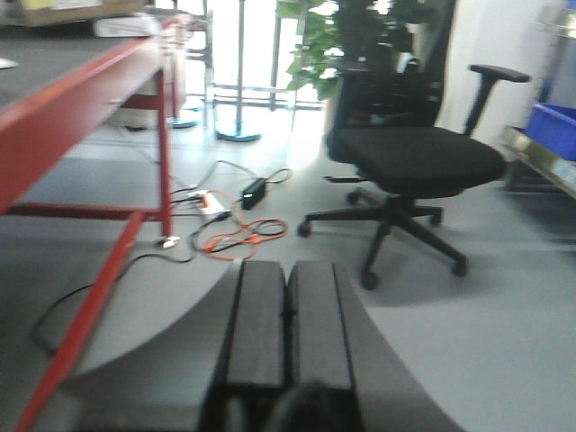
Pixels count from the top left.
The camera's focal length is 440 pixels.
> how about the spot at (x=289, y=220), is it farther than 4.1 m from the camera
Nope.
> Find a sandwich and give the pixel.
The camera can't see the sandwich from here.
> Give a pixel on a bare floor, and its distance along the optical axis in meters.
(x=504, y=360), 1.3 m
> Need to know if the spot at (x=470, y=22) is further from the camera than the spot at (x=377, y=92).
Yep.
